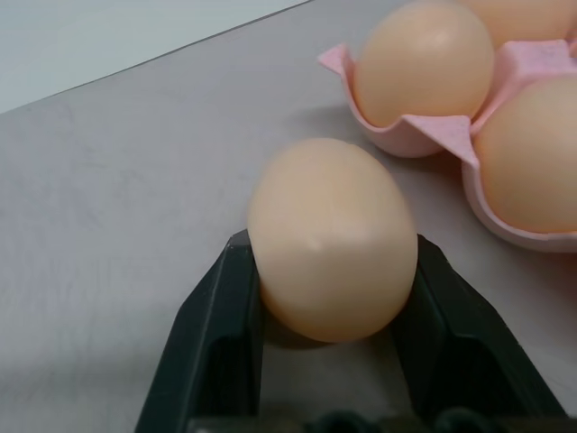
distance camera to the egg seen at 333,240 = 2.6 inches
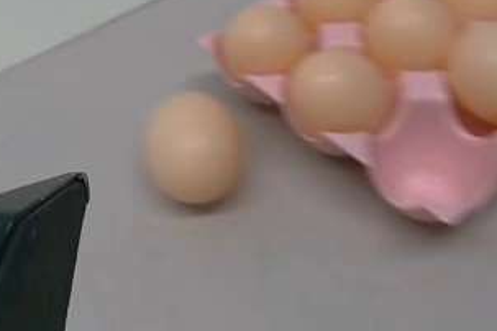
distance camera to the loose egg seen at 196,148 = 9.3 inches
